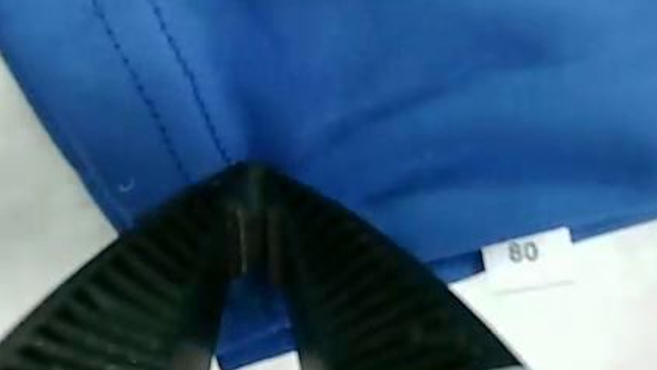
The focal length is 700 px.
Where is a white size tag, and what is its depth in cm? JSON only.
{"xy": [528, 263], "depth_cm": 13.2}
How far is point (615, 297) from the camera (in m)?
0.133
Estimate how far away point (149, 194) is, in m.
0.127
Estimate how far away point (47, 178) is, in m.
0.123
